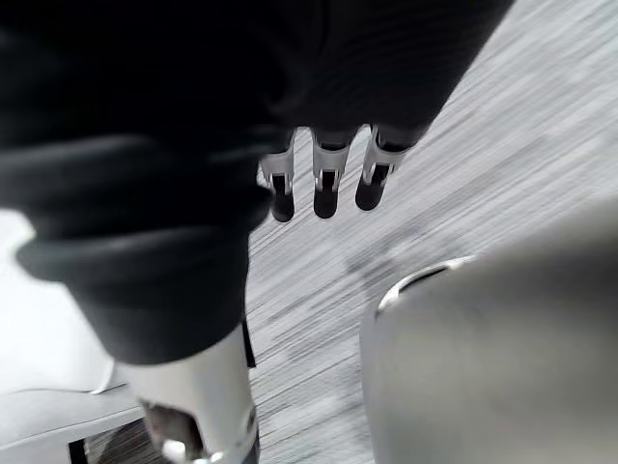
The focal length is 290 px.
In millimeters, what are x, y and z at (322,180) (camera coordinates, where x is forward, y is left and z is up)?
(179, -14, 39)

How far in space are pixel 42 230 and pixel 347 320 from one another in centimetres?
58.1

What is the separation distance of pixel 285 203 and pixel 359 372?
0.483 m

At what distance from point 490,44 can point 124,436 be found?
50.41 inches

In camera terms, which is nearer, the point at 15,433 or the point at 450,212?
the point at 15,433

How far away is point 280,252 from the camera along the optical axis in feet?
2.270

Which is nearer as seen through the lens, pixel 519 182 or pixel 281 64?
pixel 281 64

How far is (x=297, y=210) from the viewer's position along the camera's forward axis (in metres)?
0.688

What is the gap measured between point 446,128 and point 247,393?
0.622m

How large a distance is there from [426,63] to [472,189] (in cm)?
55.3

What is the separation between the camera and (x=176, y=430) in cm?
7.6

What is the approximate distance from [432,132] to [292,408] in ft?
2.077

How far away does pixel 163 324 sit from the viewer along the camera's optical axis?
0.061m

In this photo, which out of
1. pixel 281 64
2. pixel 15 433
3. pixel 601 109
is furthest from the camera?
pixel 601 109

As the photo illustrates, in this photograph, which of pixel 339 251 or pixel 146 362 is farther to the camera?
pixel 339 251

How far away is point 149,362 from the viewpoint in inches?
2.49

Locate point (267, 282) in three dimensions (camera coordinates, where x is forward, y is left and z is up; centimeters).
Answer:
(69.6, 7.6, -9.3)

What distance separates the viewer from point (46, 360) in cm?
41.1

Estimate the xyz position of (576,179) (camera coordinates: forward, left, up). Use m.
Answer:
(0.459, -0.442, 0.103)

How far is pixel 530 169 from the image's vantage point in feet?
1.605

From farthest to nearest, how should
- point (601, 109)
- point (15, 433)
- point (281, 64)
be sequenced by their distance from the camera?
point (601, 109), point (15, 433), point (281, 64)

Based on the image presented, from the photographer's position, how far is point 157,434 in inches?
2.98

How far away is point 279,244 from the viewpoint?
697 mm
